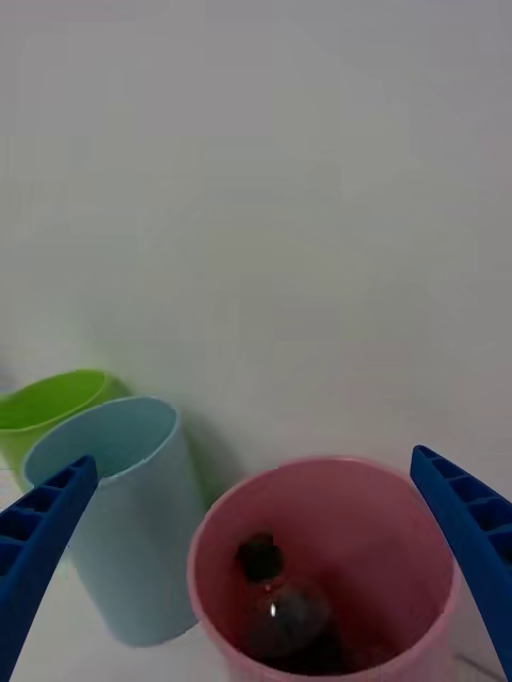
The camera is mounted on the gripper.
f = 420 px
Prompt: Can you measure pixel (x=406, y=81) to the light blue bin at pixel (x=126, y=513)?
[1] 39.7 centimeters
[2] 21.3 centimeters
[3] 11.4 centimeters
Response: 1

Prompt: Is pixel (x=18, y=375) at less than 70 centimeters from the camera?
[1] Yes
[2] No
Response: 2

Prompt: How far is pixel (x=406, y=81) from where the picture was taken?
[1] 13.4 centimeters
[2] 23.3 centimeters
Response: 2

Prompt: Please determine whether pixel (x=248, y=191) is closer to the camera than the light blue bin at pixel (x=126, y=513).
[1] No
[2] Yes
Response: 2

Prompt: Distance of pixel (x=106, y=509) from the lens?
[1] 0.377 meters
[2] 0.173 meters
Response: 1

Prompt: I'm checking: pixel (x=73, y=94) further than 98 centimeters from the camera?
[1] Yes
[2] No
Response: 2

